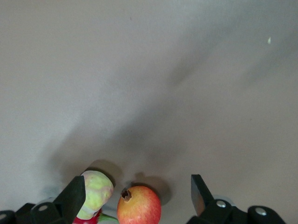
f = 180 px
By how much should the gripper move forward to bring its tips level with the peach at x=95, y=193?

~4.6 in

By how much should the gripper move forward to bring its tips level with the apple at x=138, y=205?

~4.4 in

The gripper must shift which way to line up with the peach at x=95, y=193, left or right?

left

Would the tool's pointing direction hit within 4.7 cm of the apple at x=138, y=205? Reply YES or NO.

NO

